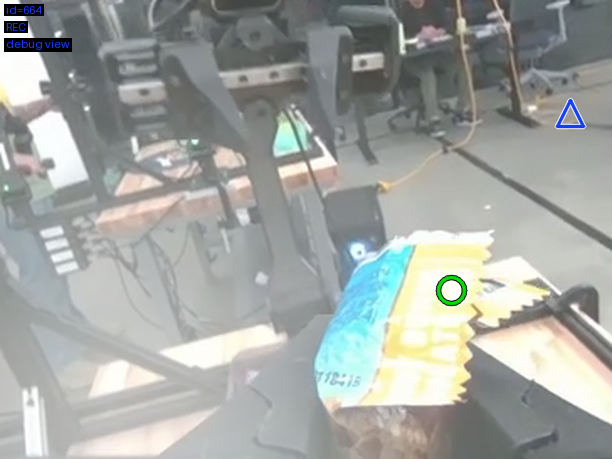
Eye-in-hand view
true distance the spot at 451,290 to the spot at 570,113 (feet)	16
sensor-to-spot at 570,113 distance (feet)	15
